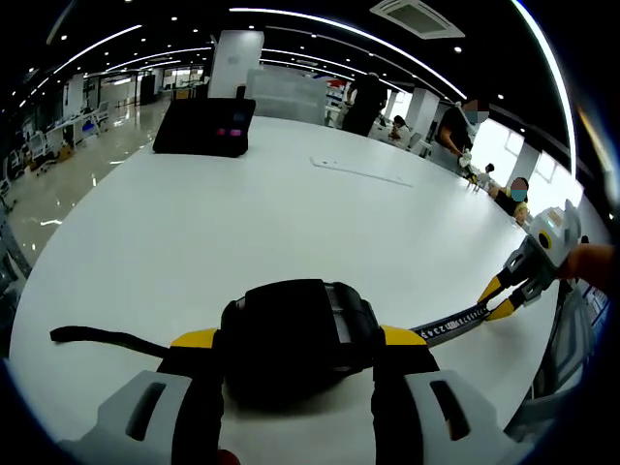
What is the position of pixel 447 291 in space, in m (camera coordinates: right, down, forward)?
(0.203, 0.080, 0.233)

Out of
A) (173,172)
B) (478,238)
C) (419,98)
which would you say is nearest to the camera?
(173,172)

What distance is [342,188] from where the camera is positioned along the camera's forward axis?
400 mm

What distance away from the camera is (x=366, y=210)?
0.351m

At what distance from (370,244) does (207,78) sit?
5334mm

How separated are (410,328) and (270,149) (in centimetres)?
49.7

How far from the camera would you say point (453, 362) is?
147 mm

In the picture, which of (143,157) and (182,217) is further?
(143,157)

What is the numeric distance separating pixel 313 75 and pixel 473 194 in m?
6.569

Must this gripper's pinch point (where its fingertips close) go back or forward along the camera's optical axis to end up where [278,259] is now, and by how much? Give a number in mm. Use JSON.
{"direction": "forward", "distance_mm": 107}

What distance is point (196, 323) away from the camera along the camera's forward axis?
14.4cm

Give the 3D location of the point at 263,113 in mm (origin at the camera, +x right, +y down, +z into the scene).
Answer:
(-214, -624, 909)

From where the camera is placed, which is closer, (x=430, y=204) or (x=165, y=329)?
(x=165, y=329)

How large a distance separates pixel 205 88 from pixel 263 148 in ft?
15.949

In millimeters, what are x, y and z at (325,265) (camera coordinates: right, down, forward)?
(24, 35, 229)

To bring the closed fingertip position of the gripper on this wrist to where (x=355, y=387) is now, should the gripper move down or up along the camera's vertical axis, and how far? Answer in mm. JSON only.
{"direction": "down", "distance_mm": 66}

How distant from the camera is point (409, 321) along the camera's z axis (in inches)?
7.40

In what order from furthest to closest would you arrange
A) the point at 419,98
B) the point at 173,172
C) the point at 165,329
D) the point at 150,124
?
the point at 419,98, the point at 150,124, the point at 173,172, the point at 165,329

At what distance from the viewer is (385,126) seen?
2744mm

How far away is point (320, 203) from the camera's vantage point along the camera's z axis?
1.086ft

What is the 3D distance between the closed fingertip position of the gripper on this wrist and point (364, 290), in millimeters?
115

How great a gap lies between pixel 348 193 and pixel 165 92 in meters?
6.277

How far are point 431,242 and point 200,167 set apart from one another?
464 millimetres

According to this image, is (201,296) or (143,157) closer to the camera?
(201,296)

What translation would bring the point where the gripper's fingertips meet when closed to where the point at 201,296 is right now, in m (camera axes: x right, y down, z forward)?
(-0.099, -0.002, 0.050)

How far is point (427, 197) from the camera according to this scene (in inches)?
20.40

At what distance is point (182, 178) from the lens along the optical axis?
1.019 ft
